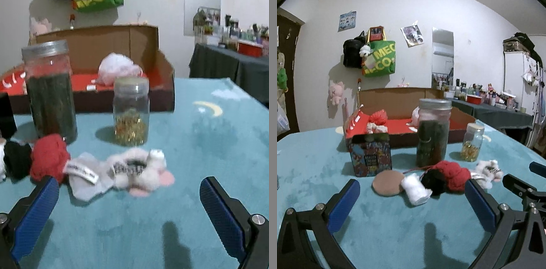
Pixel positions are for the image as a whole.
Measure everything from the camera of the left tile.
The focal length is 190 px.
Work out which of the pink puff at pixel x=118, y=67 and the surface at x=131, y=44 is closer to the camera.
the pink puff at pixel x=118, y=67
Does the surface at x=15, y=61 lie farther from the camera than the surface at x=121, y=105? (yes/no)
yes
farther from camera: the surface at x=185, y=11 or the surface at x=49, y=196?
the surface at x=185, y=11
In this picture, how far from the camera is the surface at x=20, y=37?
~124.1 centimetres
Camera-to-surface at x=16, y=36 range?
~123.5 centimetres
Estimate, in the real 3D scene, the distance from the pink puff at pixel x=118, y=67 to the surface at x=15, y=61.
~144.2 centimetres
